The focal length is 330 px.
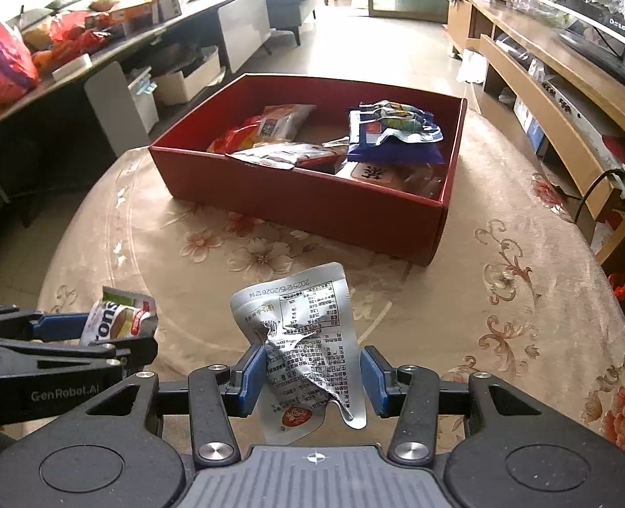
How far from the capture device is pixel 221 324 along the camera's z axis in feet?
0.800

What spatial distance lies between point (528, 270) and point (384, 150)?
0.525 feet

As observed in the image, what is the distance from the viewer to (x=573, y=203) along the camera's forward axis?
0.493 metres

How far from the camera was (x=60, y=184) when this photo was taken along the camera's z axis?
64.7cm

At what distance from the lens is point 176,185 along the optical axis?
0.320m

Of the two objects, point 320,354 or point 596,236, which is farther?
point 596,236

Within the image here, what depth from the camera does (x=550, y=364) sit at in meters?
0.192

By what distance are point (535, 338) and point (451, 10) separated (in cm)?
163.7

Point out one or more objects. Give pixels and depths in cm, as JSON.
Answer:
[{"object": "crumpled silver pouch", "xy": [303, 332], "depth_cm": 14.1}]

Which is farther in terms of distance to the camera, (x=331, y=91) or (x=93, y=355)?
(x=331, y=91)

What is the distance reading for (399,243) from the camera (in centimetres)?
24.6

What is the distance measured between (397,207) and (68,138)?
0.683 m

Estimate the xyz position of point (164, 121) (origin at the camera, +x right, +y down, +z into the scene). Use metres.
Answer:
(-0.402, -0.370, 0.794)

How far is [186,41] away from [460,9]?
42.76 inches

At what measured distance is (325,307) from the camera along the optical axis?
0.146 m

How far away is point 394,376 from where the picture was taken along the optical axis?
9.6cm

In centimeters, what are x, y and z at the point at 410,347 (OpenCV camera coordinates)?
(6.9, 6.4, 21.9)

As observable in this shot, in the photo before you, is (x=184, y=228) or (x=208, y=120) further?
(x=208, y=120)
